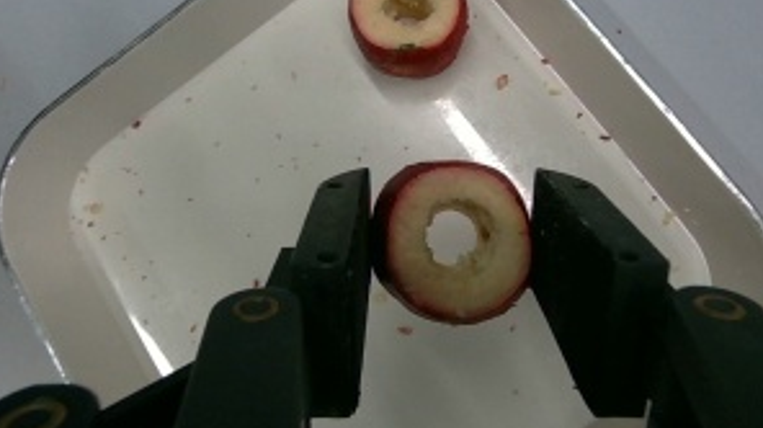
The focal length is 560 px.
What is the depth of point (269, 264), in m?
0.146
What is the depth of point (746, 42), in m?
0.141
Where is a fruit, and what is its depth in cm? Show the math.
Position in the image: (460, 292)
Edges: (451, 161), (451, 321)
Size in the image = 321 - 161 = 160 px
Actual size: about 2.4 cm
Depth = focal length * actual size / size in the image = 560 * 2.4 / 160 = 8.4 cm
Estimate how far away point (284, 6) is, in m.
0.159
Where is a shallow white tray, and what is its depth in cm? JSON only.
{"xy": [166, 168], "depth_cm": 15.6}
